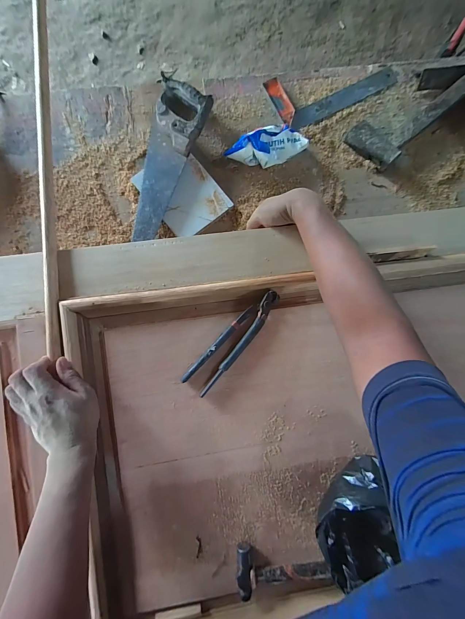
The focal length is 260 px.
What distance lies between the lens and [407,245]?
50.5 cm

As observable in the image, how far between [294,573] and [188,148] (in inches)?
31.31

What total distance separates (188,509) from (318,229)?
1.669 feet

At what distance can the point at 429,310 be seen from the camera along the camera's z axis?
1.658 ft

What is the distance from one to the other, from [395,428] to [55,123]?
2.598ft

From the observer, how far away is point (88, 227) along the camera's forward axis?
542 millimetres

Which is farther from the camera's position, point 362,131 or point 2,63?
point 2,63

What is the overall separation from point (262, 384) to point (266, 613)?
385mm

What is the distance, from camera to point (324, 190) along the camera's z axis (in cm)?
58.8

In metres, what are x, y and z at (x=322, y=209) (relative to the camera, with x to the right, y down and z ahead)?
(0.140, -0.156, 0.411)

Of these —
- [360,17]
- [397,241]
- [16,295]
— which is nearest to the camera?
[16,295]

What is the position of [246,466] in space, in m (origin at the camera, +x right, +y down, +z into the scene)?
(0.025, 0.274, 0.457)

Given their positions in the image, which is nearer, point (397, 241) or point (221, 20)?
point (397, 241)

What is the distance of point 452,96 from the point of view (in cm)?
59.9

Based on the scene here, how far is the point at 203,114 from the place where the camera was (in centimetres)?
53.5

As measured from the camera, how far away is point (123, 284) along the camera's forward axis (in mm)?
449

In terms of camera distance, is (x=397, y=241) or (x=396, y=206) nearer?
(x=397, y=241)

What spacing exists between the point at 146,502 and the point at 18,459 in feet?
0.748

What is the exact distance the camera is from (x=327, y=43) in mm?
1583

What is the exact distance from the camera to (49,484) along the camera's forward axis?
35.6cm

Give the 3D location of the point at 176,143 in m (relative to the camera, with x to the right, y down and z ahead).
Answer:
(-0.114, -0.339, 0.534)

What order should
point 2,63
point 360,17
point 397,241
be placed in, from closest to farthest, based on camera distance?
point 397,241, point 2,63, point 360,17

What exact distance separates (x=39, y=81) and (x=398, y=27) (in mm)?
2347
